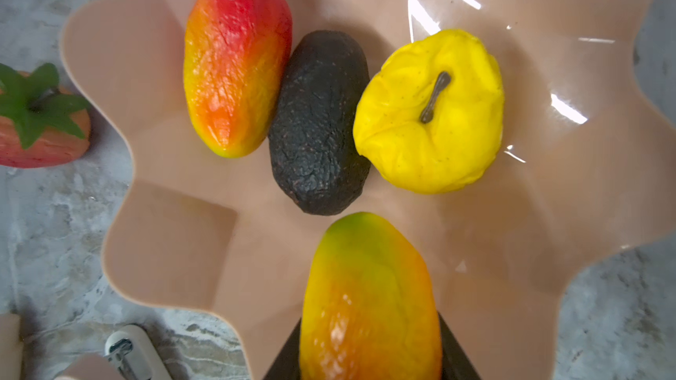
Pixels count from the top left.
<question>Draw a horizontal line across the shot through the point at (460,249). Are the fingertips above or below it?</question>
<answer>below</answer>
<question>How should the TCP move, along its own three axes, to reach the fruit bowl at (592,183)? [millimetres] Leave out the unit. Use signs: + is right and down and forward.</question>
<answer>(+99, -31, +39)</answer>
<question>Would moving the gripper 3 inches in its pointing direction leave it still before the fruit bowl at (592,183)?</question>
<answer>nope</answer>
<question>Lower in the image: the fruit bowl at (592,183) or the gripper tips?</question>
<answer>the gripper tips</answer>
